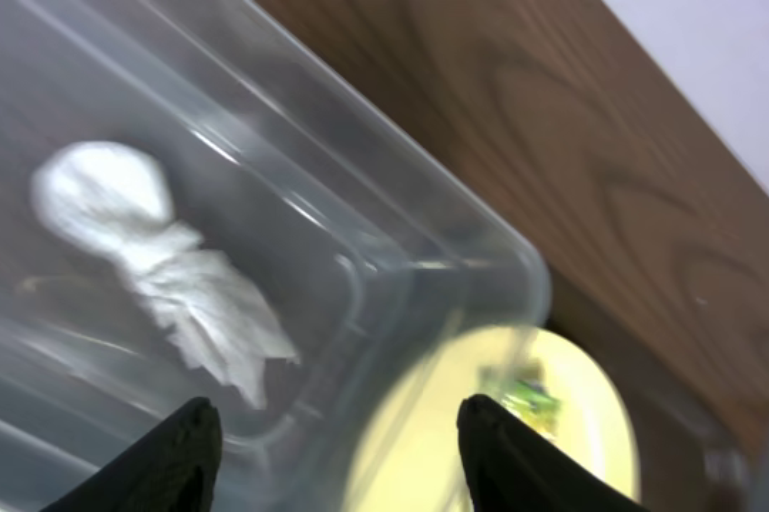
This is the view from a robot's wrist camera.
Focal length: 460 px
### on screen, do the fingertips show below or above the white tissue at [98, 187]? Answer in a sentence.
In the photo, the fingertips are below the white tissue at [98, 187].

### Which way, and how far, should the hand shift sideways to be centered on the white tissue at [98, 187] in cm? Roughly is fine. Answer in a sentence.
In the left-right direction, the white tissue is displaced from the claw by 10 centimeters left.

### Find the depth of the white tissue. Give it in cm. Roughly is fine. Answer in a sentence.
In this image, the depth of the white tissue is roughly 19 centimeters.

